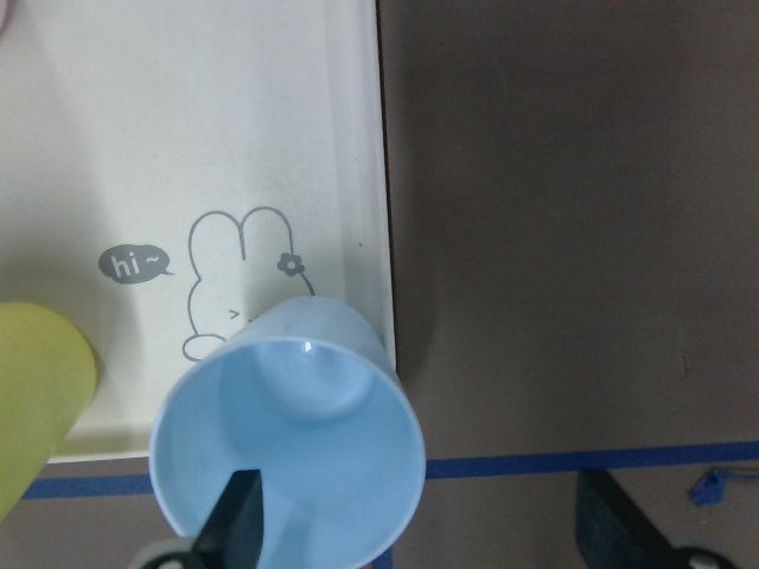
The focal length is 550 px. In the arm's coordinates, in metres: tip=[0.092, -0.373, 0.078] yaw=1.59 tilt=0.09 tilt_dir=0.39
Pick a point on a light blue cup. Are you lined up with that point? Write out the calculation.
Light blue cup: pixel (289, 439)
Where the gripper would land: (425, 483)
Error right in the picture: about -0.048 m
Error up in the picture: about -0.014 m (measured in the arm's xy plane; from this camera angle, the point appears above the landing spot)
Picture right, in the arm's axes = (cos(yaw), sin(yaw)) = (cos(1.59), sin(1.59)) = (-0.019, 1.000)
Picture up, in the arm's axes = (-sin(yaw), cos(yaw)) = (-1.000, -0.019)
Move = error right * picture right + error up * picture up = -0.048 * (-0.019, 1.000) + (-0.014) * (-1.000, -0.019) = (0.015, -0.048) m
Goal = tip + move = (0.092, -0.373) + (0.015, -0.048) = (0.107, -0.421) m
Length of the move = sqrt(0.015^2 + (-0.048)^2) = 0.050 m
Lined up (within 0.02 m)? 0.050 >= 0.02, so no
